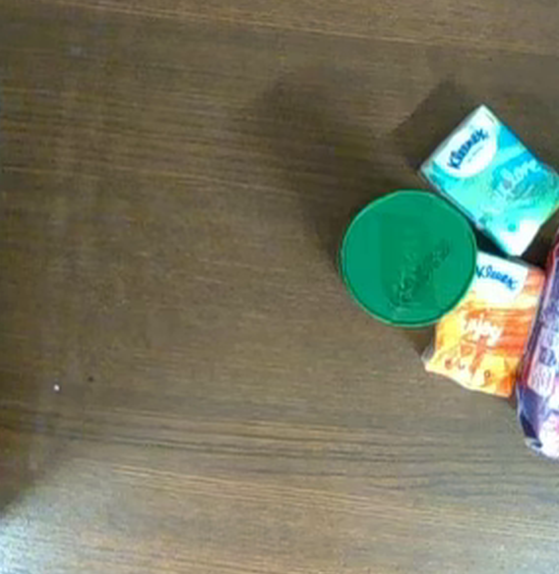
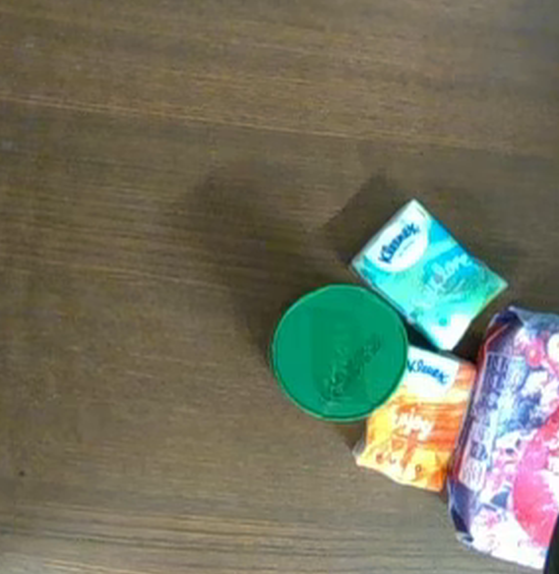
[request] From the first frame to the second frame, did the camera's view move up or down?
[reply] Up.
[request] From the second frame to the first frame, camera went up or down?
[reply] Down.
